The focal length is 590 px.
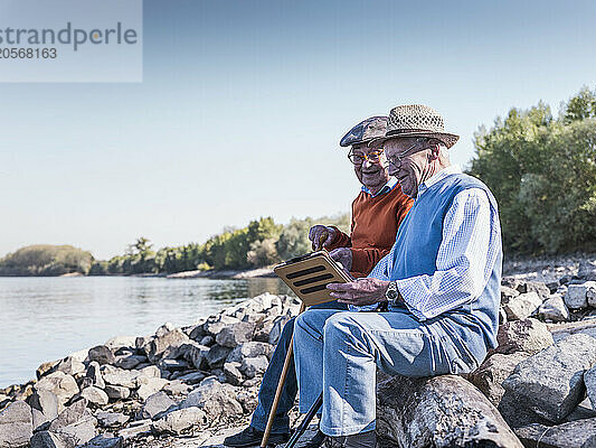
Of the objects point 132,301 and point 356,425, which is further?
point 132,301

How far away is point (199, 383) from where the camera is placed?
6.38m

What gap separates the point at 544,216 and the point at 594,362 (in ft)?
86.8

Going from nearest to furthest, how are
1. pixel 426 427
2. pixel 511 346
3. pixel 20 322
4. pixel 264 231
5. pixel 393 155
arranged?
pixel 426 427
pixel 393 155
pixel 511 346
pixel 20 322
pixel 264 231

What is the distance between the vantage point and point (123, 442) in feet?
13.7

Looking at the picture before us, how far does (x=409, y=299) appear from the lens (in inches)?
96.2

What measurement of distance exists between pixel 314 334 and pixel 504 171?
29.9 m

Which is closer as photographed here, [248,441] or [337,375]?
[337,375]

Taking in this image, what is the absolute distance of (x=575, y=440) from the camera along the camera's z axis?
7.29 ft

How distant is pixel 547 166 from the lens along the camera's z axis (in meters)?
27.6

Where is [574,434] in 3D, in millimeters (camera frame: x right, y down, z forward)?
(1085, 824, 2287)

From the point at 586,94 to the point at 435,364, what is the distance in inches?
1155

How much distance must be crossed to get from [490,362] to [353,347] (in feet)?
3.93

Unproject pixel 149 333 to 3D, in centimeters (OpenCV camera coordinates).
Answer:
(-336, 247, 1337)

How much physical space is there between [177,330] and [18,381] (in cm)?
278

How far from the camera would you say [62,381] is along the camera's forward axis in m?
6.51

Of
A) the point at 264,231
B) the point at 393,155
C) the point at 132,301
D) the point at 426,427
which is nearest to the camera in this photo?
the point at 426,427

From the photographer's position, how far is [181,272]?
228 ft

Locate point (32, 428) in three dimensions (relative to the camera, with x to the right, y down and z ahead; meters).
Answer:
(-2.30, 1.77, 5.15)

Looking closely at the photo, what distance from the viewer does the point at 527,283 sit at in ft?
29.9

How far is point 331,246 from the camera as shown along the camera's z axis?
13.0 ft

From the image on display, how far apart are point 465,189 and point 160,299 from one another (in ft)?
75.3

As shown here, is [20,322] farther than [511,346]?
Yes
